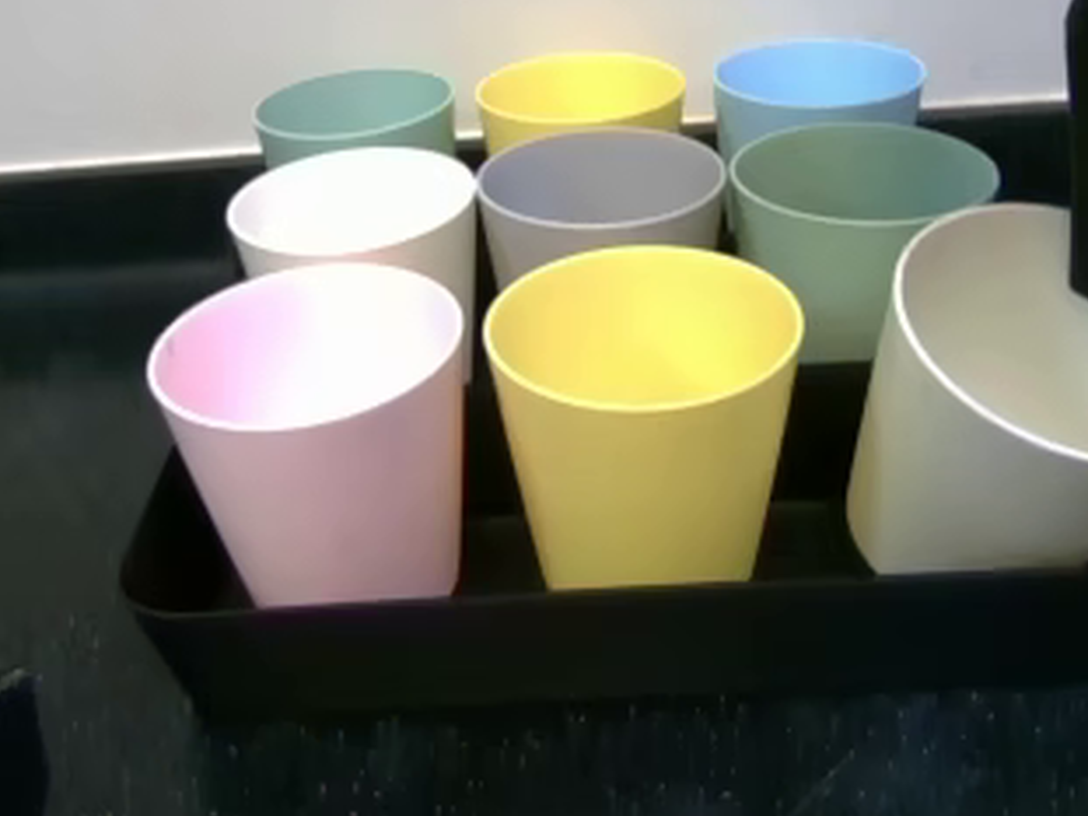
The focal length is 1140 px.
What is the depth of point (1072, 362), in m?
0.277
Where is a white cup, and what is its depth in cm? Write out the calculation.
Location: (355, 204)
Endpoints: (243, 191), (475, 243)
Apparent span = sqrt((475 - 243)^2 + (243 - 191)^2) = 238 px
True span ≈ 7.7 cm
Depth = focal length * true span / apparent span = 1140 * 7.7 / 238 = 36.9 cm
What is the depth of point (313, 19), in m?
0.461
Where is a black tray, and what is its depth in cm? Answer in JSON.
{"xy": [830, 628], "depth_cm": 26.7}
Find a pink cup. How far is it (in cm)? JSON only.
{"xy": [309, 362], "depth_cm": 30.5}
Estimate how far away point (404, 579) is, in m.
0.277
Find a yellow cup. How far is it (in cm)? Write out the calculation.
Location: (641, 334)
Endpoints: (639, 246), (655, 582)
Apparent span = sqrt((655 - 639)^2 + (582 - 246)^2) = 336 px
True span ≈ 8.6 cm
Depth = focal length * true span / apparent span = 1140 * 8.6 / 336 = 29.2 cm
